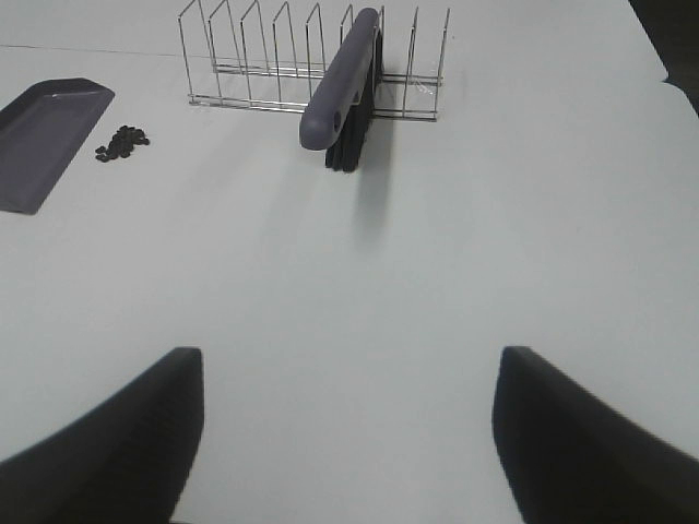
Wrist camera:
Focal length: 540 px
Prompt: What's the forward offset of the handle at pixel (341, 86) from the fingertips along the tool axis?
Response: Roughly 0.364 m.

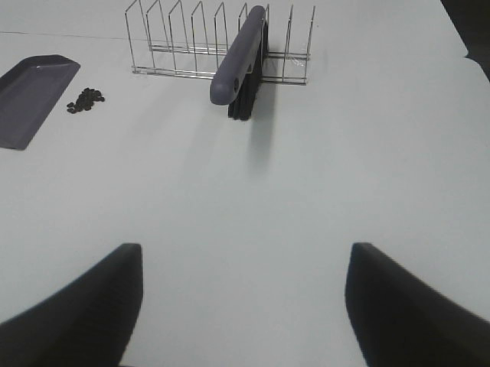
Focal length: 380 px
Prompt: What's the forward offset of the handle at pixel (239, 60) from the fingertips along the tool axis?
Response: Roughly 0.364 m.

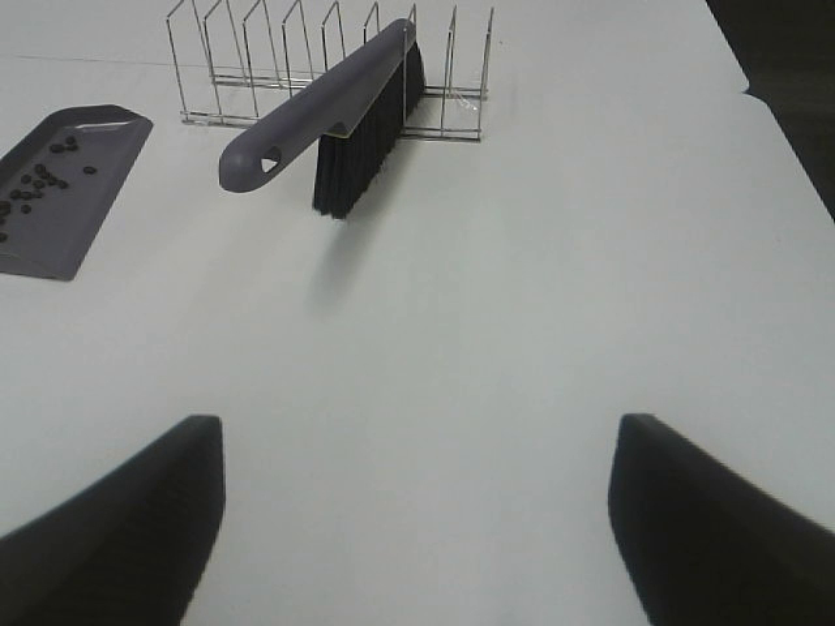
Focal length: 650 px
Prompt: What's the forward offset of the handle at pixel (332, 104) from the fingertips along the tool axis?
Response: Roughly 0.343 m.

